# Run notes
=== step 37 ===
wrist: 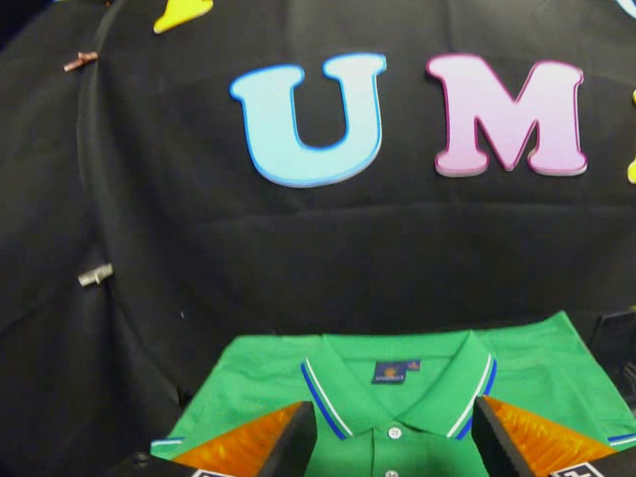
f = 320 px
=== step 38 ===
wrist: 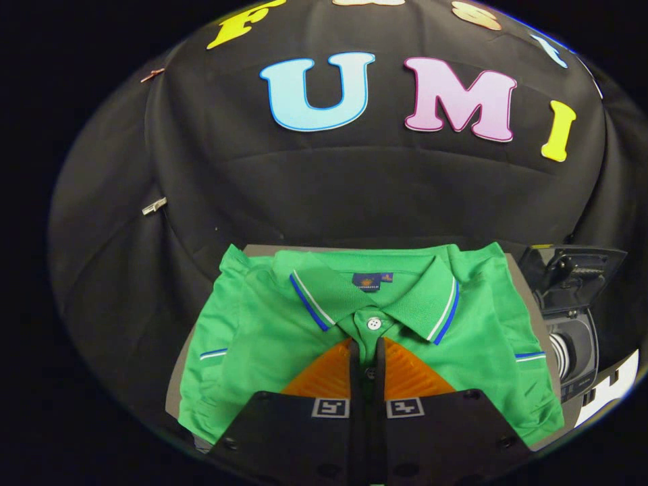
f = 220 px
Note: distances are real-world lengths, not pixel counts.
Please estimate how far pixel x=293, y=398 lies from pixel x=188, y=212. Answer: Roughly 90.5 cm.
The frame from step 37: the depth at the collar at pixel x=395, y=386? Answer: Roughly 22.7 cm.
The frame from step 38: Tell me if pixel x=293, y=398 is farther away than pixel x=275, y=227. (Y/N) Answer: N.
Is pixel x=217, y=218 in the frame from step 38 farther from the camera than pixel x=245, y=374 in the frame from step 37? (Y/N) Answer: Y.
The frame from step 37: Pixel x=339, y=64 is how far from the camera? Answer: Roughly 59.3 cm.
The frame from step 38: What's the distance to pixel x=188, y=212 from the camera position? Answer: Roughly 76.4 cm.
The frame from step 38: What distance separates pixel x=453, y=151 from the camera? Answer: Roughly 51.8 cm.
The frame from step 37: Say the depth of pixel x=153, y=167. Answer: Roughly 72.6 cm.
